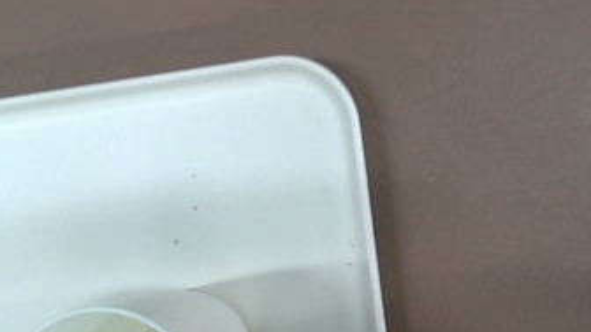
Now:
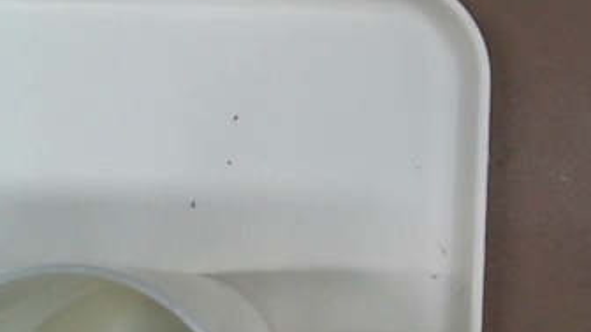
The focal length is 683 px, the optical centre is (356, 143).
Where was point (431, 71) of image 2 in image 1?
[322, 119]
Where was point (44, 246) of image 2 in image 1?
[82, 287]
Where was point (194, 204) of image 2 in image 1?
[177, 241]
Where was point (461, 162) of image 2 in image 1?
[354, 181]
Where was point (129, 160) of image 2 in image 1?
[127, 218]
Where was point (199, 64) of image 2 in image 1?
[162, 142]
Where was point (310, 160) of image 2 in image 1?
[250, 197]
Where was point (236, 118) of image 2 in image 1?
[194, 176]
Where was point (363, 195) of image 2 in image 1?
[290, 215]
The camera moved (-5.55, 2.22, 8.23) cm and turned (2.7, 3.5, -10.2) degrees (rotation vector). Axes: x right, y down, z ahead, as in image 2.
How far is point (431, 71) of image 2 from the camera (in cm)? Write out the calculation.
Same point in image 1: (322, 119)
Lens distortion: small
With the camera's turn undone = (322, 119) rotated by (-2.7, -3.5, 10.2) degrees = (282, 142)
Parallax in x = 282 − 431 = -149 px
Pixels from centre = 282 − 356 = -74 px
Depth = (focal length × move right − pixels from centre × move ahead) ÷ parallax = (683 × (-5.55) − (-74) × 8.23) ÷ (-149) = (-3790.65 − (-609.02)) ÷ (-149) = -3181.63 ÷ (-149) = 21.4 cm
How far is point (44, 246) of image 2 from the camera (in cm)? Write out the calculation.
Same point in image 1: (82, 287)
Lens distortion: small
With the camera's turn undone = (82, 287) rotated by (-2.7, -3.5, 10.2) degrees = (4, 269)
Parallax in x = 4 − 44 = -40 px
Pixels from centre = 4 − 356 = -352 px
Depth = (focal length × move right − pixels from centre × move ahead) ÷ parallax = (683 × (-5.55) − (-352) × 8.23) ÷ (-40) = (-3790.65 − (-2896.96)) ÷ (-40) = -893.69 ÷ (-40) = 22.3 cm
